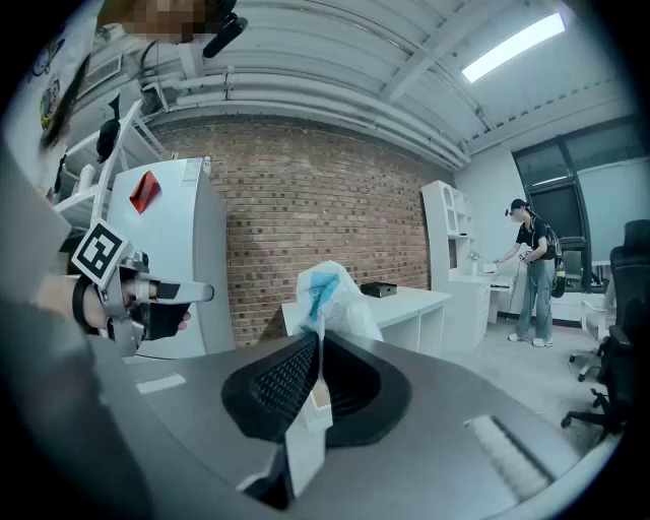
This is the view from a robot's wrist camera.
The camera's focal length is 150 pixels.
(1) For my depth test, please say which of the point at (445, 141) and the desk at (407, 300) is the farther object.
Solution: the point at (445, 141)
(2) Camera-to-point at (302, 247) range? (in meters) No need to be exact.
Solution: 1.2 m
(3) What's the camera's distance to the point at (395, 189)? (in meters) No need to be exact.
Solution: 1.6 m
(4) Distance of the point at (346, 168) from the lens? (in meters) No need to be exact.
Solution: 1.4 m
